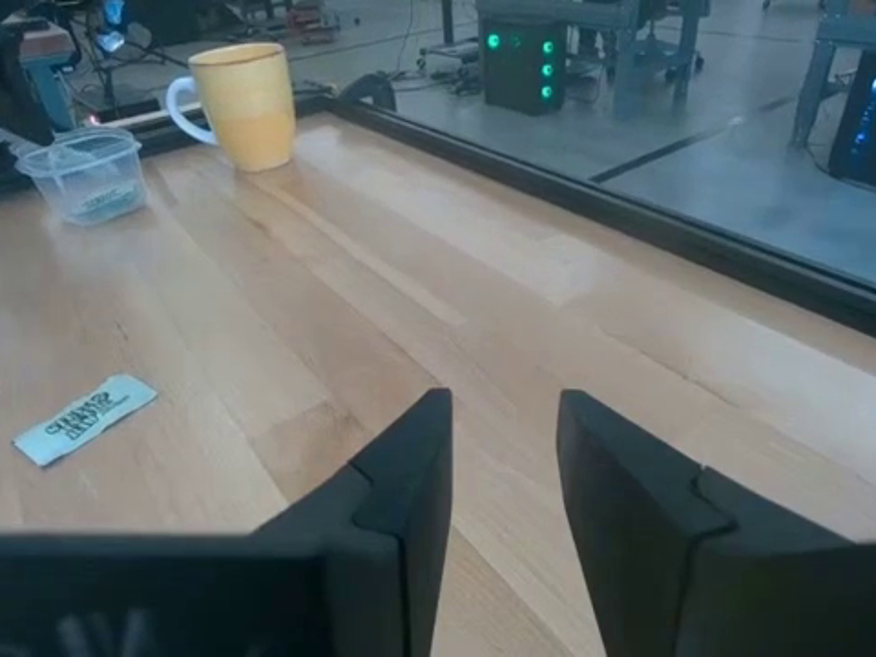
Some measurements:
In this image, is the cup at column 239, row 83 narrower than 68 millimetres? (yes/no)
No
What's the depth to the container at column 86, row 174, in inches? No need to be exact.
19 inches
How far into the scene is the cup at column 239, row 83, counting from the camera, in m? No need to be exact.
0.52 metres
